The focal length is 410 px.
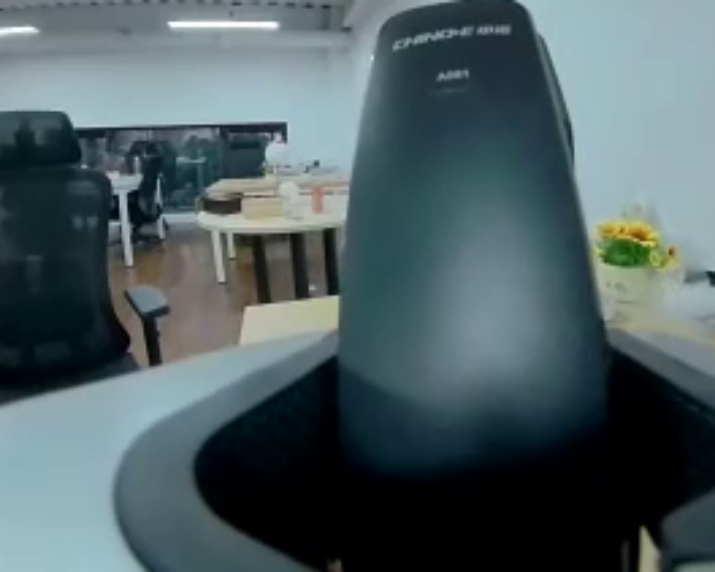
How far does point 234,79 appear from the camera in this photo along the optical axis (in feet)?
15.817

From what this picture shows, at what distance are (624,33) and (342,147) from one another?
4936mm

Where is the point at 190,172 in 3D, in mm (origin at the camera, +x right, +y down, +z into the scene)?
(-2214, -1354, 5297)

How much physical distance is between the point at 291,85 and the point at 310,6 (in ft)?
3.647

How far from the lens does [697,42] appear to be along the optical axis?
58.7cm

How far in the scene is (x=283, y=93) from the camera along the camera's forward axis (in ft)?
16.509

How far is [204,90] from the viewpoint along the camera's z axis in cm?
478.6

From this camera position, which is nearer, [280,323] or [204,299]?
[280,323]

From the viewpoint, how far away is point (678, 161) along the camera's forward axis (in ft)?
2.468

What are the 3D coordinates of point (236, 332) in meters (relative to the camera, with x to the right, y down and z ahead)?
(-0.718, 0.287, 2.619)

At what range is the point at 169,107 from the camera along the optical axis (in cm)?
479.0

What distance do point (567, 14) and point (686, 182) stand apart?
27.81 inches

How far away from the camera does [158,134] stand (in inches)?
196.14

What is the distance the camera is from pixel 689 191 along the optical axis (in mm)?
746

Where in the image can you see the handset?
[464,323]

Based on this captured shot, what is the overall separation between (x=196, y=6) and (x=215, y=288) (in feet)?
11.722

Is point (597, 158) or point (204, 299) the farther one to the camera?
point (204, 299)
